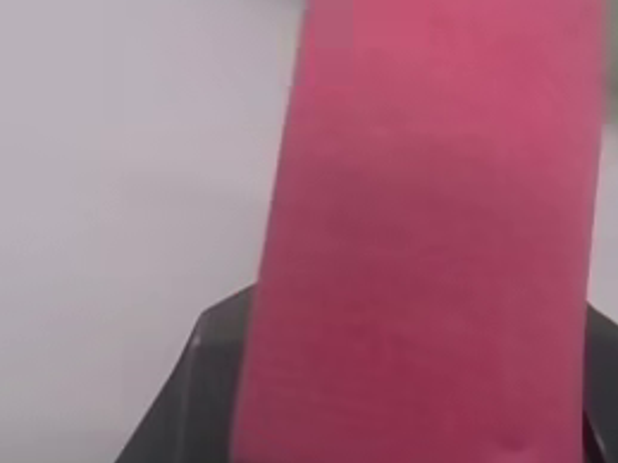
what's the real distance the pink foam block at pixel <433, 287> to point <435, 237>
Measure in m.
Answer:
0.004 m.
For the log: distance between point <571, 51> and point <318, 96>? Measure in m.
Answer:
0.024 m.
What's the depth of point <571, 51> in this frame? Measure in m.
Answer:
0.077 m.
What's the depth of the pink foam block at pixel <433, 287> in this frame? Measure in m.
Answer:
0.062 m.
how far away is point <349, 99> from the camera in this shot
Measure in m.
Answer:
0.067 m.
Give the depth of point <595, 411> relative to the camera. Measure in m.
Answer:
0.068 m.
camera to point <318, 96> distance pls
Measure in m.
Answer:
0.066 m.
